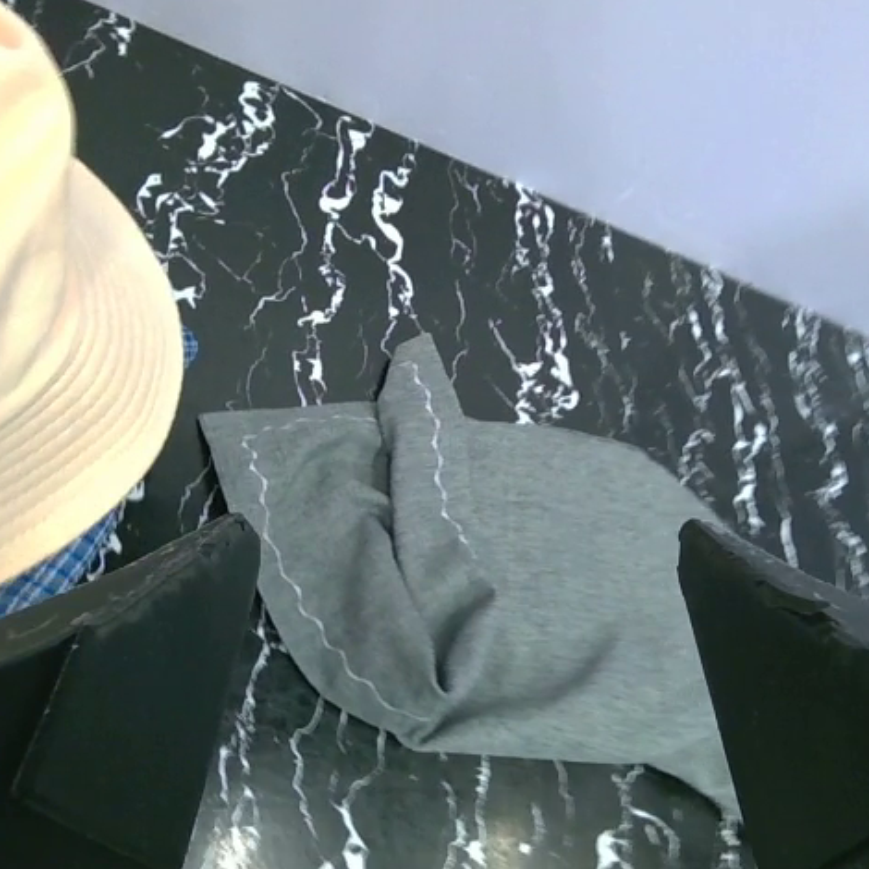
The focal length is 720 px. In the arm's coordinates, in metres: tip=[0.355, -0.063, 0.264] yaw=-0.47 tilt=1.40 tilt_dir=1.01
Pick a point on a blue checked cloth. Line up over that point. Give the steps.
Blue checked cloth: pixel (82, 559)
Where the gripper would land: (219, 708)
Offset right in the picture: about -0.072 m
Offset up in the picture: about 0.030 m
Picture right, in the arm's axes = (cos(yaw), sin(yaw)) = (cos(-0.47), sin(-0.47)) = (0.892, -0.453)
Picture up, in the arm's axes = (-sin(yaw), cos(yaw)) = (0.453, 0.892)
Move = offset right * picture right + offset up * picture up = -0.072 * (0.892, -0.453) + 0.030 * (0.453, 0.892) = (-0.051, 0.059) m
New position = tip + move = (0.355, -0.063) + (-0.051, 0.059) = (0.304, -0.004) m
Distance to move = sqrt((-0.051)^2 + 0.059^2) = 0.078 m
Lined up before the move (within 0.02 m)? 0.078 >= 0.02, so no
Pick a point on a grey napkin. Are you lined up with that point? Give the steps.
Grey napkin: pixel (468, 583)
Where the gripper would land: (219, 708)
Offset right in the picture: about 0.123 m
Offset up in the picture: about 0.077 m
Picture right, in the arm's axes = (cos(yaw), sin(yaw)) = (cos(-0.47), sin(-0.47)) = (0.892, -0.453)
Picture up, in the arm's axes = (-sin(yaw), cos(yaw)) = (0.453, 0.892)
Move = offset right * picture right + offset up * picture up = 0.123 * (0.892, -0.453) + 0.077 * (0.453, 0.892) = (0.145, 0.013) m
New position = tip + move = (0.355, -0.063) + (0.145, 0.013) = (0.500, -0.050) m
Distance to move = sqrt(0.145^2 + 0.013^2) = 0.146 m
Lined up (within 0.02 m)? 0.146 >= 0.02, so no
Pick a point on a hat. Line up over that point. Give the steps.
Hat: pixel (37, 355)
Where the gripper would land: (219, 708)
Offset right in the picture: about -0.099 m
Offset up in the picture: about 0.071 m
Picture right, in the arm's axes = (cos(yaw), sin(yaw)) = (cos(-0.47), sin(-0.47)) = (0.892, -0.453)
Picture up, in the arm's axes = (-sin(yaw), cos(yaw)) = (0.453, 0.892)
Move = offset right * picture right + offset up * picture up = -0.099 * (0.892, -0.453) + 0.071 * (0.453, 0.892) = (-0.056, 0.108) m
New position = tip + move = (0.355, -0.063) + (-0.056, 0.108) = (0.299, 0.045) m
Distance to move = sqrt((-0.056)^2 + 0.108^2) = 0.122 m
Lined up before the move (within 0.02 m)? 0.122 >= 0.02, so no
